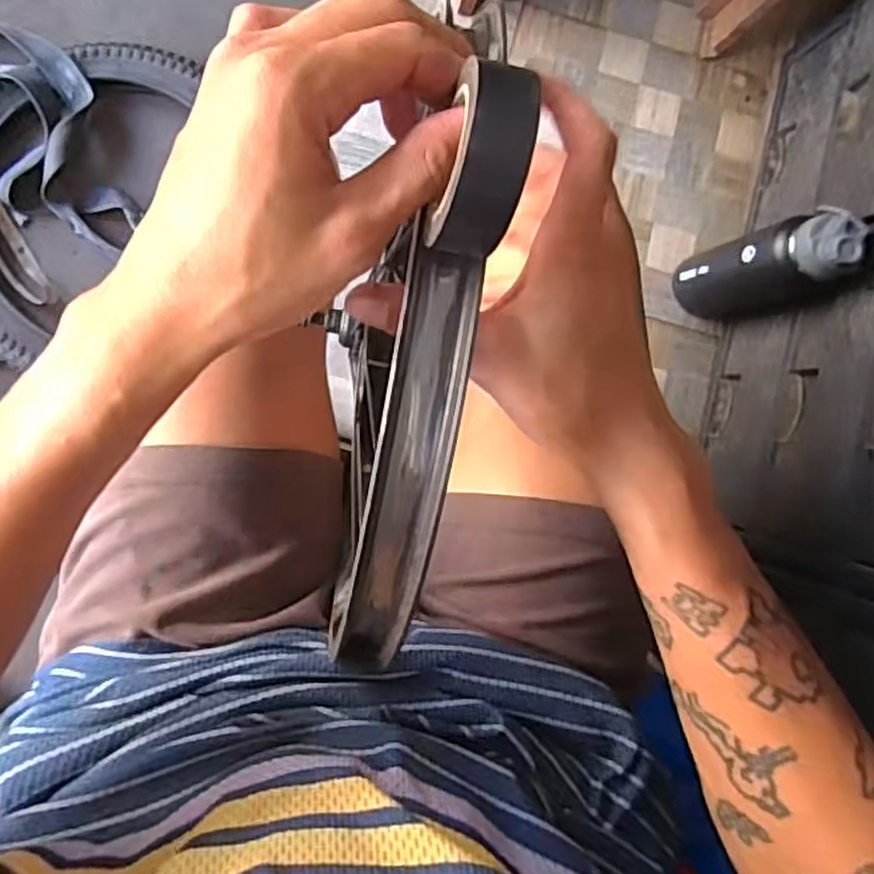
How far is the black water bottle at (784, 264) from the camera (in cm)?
91.5
